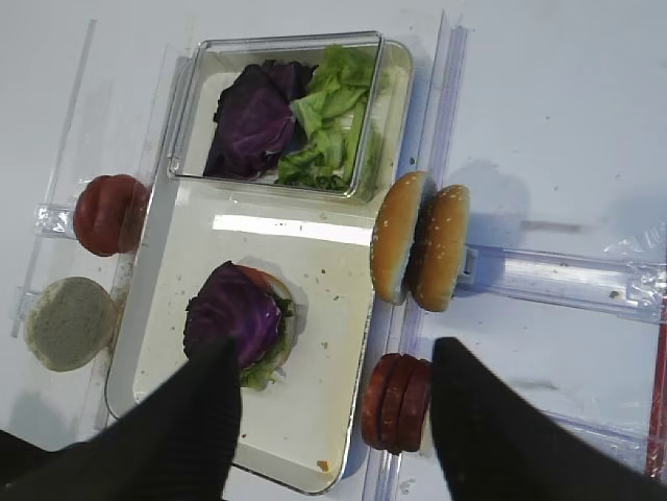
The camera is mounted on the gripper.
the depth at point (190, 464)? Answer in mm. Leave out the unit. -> 87
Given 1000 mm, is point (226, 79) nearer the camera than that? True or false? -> True
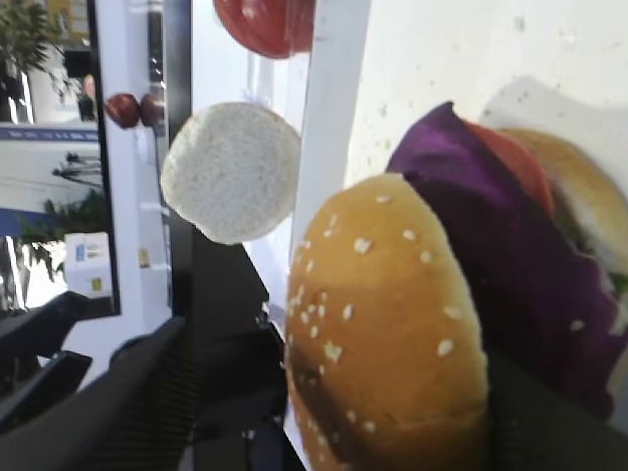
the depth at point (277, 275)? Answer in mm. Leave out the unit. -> 406
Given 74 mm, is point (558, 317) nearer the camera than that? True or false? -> False
